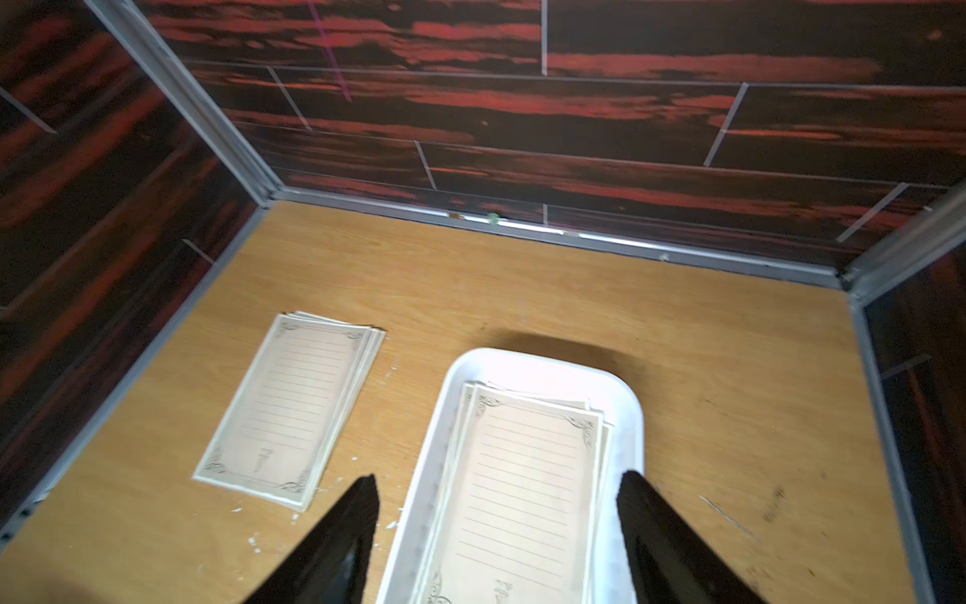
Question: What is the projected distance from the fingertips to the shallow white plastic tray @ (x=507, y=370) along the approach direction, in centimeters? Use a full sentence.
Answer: The remaining forward travel before the fingers are even with the shallow white plastic tray @ (x=507, y=370) is 32 centimeters.

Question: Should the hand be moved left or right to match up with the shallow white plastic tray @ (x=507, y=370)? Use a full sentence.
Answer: With the gripper as reference, the shallow white plastic tray @ (x=507, y=370) sits to the right.

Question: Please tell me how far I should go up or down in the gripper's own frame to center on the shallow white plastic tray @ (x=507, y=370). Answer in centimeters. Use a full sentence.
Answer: The up/down move of the end effector in its own frame that lines it up with the shallow white plastic tray @ (x=507, y=370) is 21 centimeters down.

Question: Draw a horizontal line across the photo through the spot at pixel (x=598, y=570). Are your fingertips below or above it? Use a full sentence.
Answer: In the photo, the fingertips are above the spot at pixel (x=598, y=570).

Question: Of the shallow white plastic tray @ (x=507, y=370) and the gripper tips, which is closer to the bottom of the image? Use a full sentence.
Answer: The gripper tips are nearer the bottom of the image than the shallow white plastic tray @ (x=507, y=370).

